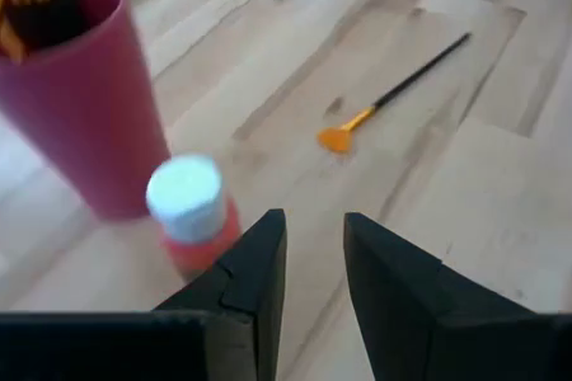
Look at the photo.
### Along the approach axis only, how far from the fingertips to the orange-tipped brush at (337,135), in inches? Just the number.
7.2

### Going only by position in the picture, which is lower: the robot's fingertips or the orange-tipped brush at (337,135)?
the robot's fingertips

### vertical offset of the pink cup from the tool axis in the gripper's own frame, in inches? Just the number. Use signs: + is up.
0.8

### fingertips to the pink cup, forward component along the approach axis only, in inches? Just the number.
2.8

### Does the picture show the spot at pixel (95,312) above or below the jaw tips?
below

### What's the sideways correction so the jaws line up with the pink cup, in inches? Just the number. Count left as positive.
3.7

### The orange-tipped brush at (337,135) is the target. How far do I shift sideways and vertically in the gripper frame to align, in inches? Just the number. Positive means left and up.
-1.3, -1.2

